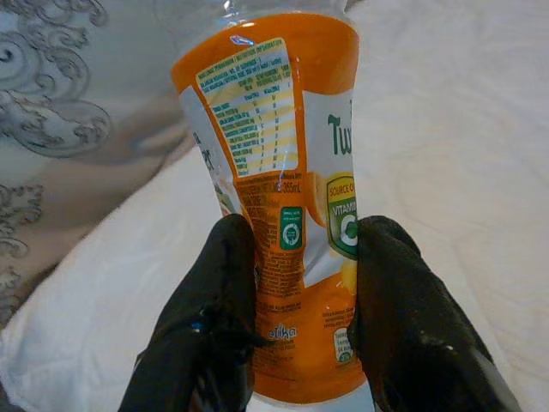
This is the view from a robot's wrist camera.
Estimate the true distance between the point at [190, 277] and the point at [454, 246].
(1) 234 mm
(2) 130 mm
(1)
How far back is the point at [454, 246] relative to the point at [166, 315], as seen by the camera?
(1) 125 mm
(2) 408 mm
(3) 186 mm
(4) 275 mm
(3)
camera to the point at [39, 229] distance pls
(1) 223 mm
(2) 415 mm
(2)
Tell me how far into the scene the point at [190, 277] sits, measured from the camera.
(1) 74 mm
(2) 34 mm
(1)
